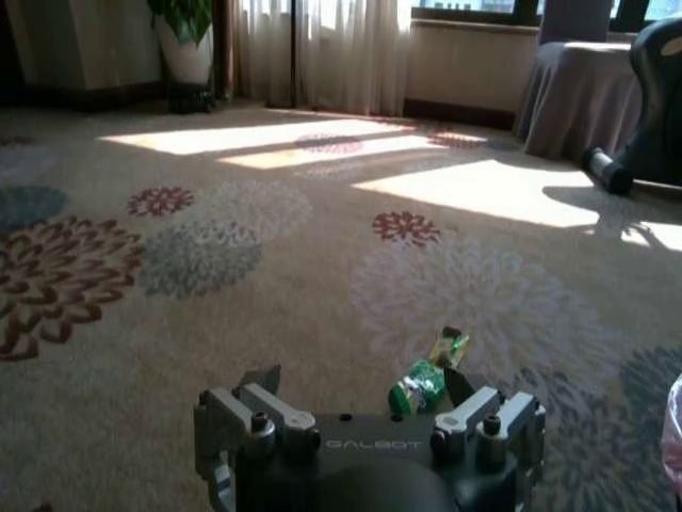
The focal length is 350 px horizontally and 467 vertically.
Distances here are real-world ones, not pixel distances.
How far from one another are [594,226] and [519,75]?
4.884 ft

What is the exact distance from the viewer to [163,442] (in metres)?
0.51

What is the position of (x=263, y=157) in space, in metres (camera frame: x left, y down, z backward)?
(0.376, -0.351, -1.590)

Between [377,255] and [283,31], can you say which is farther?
[283,31]

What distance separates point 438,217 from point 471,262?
0.25 m

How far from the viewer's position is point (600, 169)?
1.60m

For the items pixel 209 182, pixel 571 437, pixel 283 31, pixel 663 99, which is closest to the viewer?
pixel 571 437

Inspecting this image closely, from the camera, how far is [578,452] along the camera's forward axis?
0.53 metres

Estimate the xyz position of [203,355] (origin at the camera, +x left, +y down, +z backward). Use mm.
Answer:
(265, 134, -642)

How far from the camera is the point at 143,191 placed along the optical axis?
3.948 feet

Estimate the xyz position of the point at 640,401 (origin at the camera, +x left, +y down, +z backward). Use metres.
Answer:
(-0.530, 0.191, -0.615)

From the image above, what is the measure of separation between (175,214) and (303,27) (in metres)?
1.90

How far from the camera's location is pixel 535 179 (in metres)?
1.56

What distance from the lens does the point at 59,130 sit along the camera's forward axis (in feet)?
5.67

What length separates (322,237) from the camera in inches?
40.24

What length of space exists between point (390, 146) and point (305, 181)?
2.186ft

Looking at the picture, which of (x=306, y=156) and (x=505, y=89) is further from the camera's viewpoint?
(x=505, y=89)

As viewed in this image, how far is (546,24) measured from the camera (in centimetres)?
211.3

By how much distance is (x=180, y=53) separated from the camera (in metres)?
2.09

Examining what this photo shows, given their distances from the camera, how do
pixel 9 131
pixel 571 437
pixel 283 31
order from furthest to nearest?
pixel 283 31 → pixel 9 131 → pixel 571 437

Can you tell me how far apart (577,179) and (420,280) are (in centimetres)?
118.5

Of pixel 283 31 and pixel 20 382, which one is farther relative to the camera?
pixel 283 31

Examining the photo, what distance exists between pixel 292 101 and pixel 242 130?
0.82 meters
